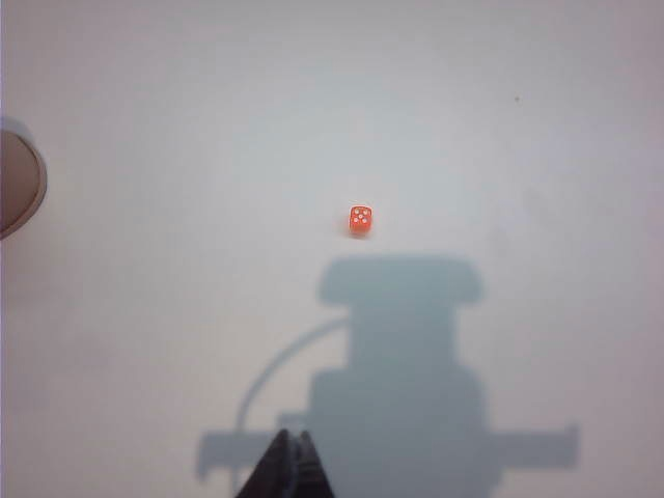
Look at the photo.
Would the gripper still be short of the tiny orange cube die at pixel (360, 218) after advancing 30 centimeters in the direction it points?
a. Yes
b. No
b. No
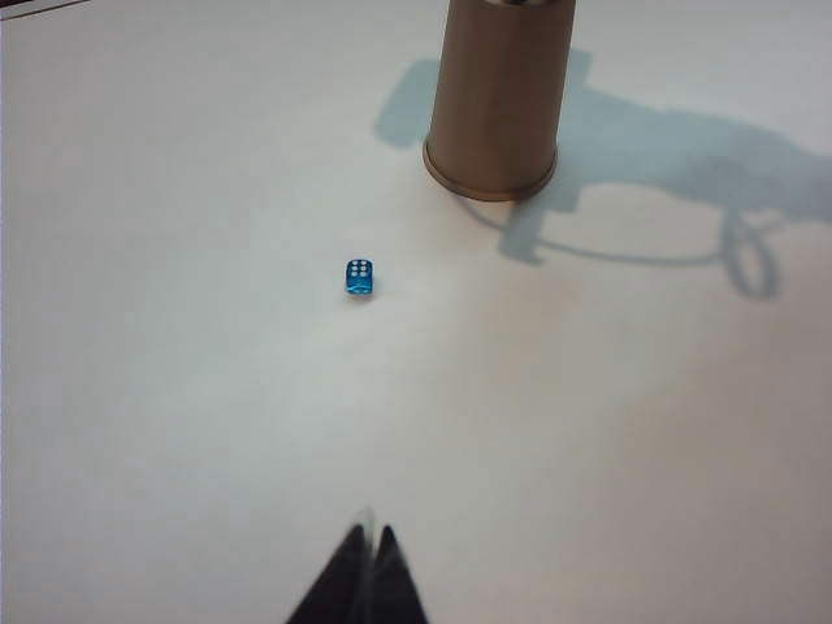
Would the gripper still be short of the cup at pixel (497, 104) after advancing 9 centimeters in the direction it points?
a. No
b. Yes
b. Yes
